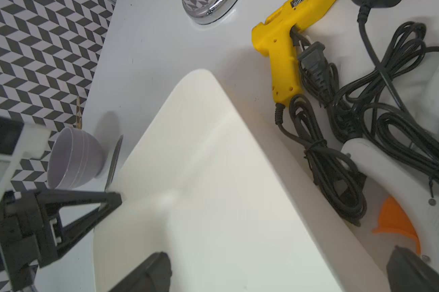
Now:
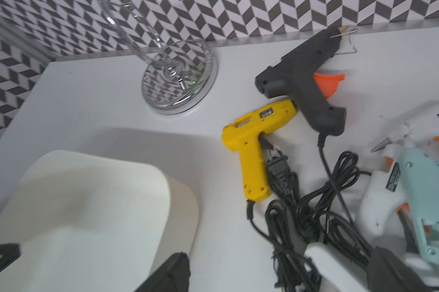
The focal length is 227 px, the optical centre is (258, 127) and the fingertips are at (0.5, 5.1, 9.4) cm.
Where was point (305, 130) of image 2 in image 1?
[351, 13]
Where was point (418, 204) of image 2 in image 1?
out of view
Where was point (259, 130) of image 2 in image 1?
[291, 24]
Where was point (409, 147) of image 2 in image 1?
out of view
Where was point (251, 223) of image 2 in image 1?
[280, 127]
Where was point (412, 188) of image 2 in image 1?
out of view
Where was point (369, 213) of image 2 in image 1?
out of view
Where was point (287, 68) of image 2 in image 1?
out of view
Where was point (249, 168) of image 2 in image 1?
[277, 68]
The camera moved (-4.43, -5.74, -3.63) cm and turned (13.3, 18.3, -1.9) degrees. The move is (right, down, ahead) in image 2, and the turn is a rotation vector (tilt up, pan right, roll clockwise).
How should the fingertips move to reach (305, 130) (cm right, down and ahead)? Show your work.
Same point in image 1: (351, 13)
Lens distortion: small, but non-square pixels can throw off triangulation
Estimated depth ≈ 31.8 cm
Right of the camera = (x - centre x) * depth / focal length = (305 - 258) * 31.8 / 227 = 6.6 cm
Down from the camera = (y - centre y) * depth / focal length = (130 - 127) * 31.8 / 227 = 0.4 cm
Offset = (right, down, depth) - fingertips = (6.6, 0.4, 31.8) - (0.5, 5.1, 9.4) = (6.1, -4.7, 22.4) cm
Between the fingers? no
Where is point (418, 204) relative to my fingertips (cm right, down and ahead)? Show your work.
Same point in image 1: out of view, so can't triangulate
Estimated depth ≈ 20.5 cm
Right of the camera ≈ 14.3 cm
Down from the camera ≈ 6.5 cm
Offset = (right, down, depth) - fingertips = (14.3, 6.5, 20.5) - (0.5, 5.1, 9.4) = (13.8, 1.4, 11.1) cm
Between the fingers? no
